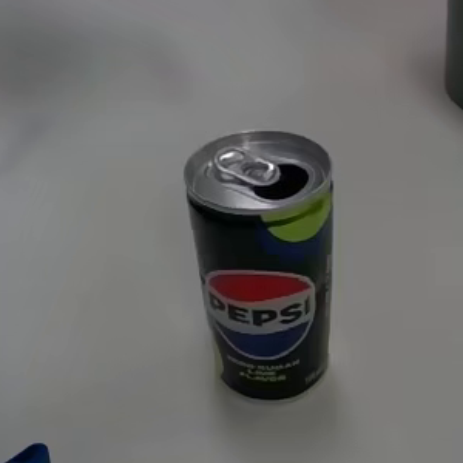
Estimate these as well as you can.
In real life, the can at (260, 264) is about 10.9 centimeters long.
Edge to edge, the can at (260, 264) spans 5.0 centimeters.
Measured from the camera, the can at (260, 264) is 20.7 centimeters away.
